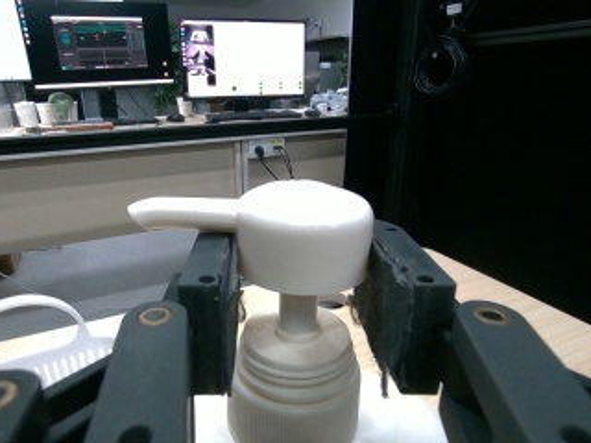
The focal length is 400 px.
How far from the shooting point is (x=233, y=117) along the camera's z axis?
5.675ft

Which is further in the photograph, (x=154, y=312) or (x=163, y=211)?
(x=163, y=211)

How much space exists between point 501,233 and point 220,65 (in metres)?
1.320

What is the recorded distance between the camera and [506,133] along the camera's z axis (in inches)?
48.05

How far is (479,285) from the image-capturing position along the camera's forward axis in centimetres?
60.9

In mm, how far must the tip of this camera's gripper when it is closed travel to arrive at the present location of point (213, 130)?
1090

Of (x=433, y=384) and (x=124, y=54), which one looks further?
(x=124, y=54)

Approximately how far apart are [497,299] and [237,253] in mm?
569

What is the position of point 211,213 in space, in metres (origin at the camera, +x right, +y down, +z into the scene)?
(-0.021, -0.002, 0.097)

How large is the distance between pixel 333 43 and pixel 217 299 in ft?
18.615

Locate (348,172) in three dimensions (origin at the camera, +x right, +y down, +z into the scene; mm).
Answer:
(190, -180, 1493)

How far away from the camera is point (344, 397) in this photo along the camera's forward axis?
9.0 centimetres

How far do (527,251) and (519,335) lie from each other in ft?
4.423

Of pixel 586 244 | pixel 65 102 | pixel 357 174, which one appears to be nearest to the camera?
pixel 586 244

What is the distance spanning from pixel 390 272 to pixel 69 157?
1.562 meters

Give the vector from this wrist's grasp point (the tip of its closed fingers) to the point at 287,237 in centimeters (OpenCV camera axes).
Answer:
(-0.3, -0.4, -2.9)

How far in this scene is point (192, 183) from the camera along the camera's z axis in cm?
162.5

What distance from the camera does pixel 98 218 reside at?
1.495 m

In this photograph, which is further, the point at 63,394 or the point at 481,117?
the point at 481,117

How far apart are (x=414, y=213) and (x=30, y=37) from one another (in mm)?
1639

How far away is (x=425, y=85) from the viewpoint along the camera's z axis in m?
1.290

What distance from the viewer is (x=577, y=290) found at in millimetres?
1155

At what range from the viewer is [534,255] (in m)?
1.231

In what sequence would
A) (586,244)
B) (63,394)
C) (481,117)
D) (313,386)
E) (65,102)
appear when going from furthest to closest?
(65,102), (481,117), (586,244), (313,386), (63,394)

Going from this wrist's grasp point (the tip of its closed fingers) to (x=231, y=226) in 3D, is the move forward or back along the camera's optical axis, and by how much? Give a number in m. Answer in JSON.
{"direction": "back", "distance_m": 0.018}

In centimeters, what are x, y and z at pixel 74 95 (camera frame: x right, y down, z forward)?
(-98.0, -56.2, 170.2)

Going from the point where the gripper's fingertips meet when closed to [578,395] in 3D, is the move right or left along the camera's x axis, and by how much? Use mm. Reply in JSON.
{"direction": "right", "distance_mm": 36}
